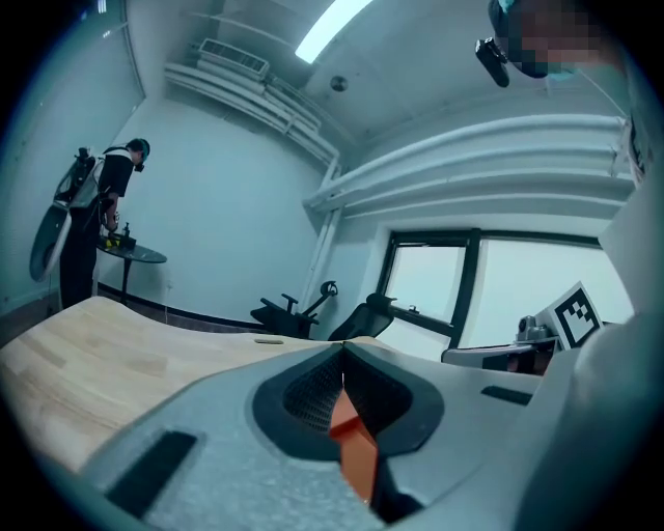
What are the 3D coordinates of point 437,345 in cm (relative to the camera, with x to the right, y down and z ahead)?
(86.2, 68.8, 112.6)

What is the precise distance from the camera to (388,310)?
1.21 m

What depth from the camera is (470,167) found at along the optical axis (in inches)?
29.87

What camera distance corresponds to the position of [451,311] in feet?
3.73

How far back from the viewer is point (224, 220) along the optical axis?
159.8cm

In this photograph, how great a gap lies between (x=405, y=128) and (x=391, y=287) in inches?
81.33

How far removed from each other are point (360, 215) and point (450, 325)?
156.7cm

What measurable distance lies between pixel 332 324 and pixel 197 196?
2165mm

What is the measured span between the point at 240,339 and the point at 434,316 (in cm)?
145.9

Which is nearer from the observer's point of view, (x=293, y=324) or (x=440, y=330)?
(x=440, y=330)

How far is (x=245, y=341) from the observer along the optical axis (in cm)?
48.0

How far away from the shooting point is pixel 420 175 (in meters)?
1.05

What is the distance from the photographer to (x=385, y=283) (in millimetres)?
1703

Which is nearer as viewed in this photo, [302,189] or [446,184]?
[446,184]

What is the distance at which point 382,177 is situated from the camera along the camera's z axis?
1304mm

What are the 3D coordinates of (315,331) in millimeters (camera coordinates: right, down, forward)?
(-267, 851, 1937)

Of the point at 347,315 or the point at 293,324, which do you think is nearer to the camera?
the point at 293,324

